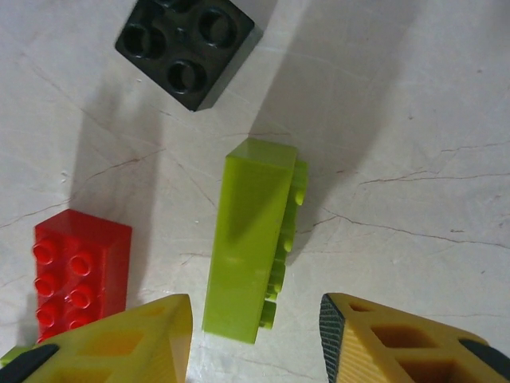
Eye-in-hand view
grip width for the lime brick near (251, 248) (centimeters): 2.4
distant one of the red brick near (80, 267), the black square brick near (185, 48): red brick
the desk near (414, 120) / the black square brick near (185, 48) distance (centimeters): 7.7
